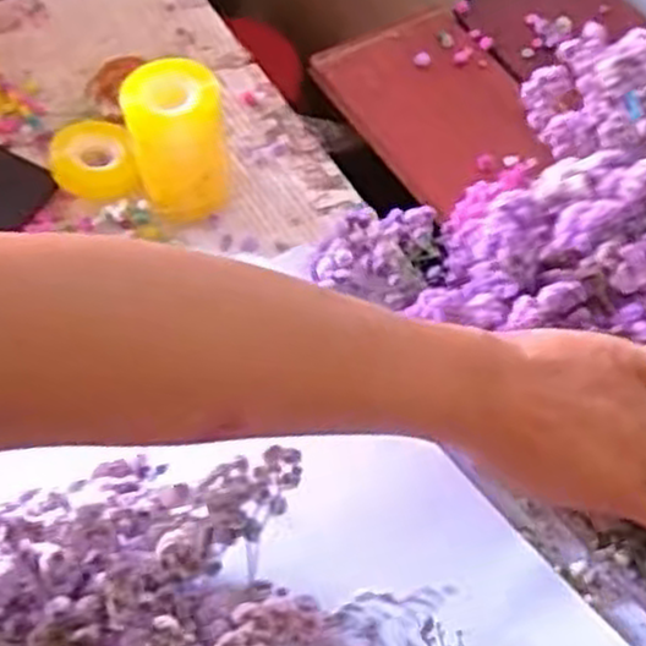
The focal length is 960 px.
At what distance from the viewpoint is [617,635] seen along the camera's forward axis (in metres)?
0.484

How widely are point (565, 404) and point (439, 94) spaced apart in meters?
0.352

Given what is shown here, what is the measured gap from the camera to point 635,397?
46.3cm

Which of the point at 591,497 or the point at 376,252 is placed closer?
the point at 591,497

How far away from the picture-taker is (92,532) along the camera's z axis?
39.0 centimetres

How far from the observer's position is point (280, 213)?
0.659m

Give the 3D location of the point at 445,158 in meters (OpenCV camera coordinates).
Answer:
(0.094, -0.126, 0.729)

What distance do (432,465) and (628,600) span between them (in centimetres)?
12.3

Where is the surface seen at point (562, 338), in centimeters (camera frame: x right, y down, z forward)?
(11.9, 0.7, 47.6)

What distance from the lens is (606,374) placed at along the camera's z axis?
1.520ft

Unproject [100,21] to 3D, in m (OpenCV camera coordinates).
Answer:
(-0.173, -0.236, 0.756)

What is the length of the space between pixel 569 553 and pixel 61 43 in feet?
1.736

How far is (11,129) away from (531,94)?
371 mm

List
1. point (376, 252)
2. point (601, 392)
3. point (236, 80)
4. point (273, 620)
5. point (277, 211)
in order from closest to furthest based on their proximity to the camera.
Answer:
1. point (273, 620)
2. point (601, 392)
3. point (376, 252)
4. point (277, 211)
5. point (236, 80)

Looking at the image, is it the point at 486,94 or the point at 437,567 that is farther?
the point at 486,94

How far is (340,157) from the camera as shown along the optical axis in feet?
2.325

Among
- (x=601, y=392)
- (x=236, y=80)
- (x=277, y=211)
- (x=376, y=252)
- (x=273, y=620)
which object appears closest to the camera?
(x=273, y=620)

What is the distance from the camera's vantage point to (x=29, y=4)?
791 millimetres

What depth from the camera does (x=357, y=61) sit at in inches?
28.39

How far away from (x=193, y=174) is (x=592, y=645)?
14.57 inches

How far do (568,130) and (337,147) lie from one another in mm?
203

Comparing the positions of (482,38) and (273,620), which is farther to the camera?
(482,38)

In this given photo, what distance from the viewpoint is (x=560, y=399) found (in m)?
0.453
